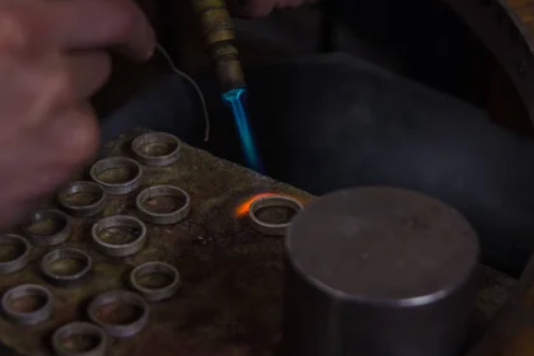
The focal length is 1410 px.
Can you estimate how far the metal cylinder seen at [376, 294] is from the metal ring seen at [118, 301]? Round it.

About 12 cm apart.

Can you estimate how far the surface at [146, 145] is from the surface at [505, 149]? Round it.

About 19 cm apart.

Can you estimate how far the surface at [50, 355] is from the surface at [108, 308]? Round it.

About 3 cm apart.

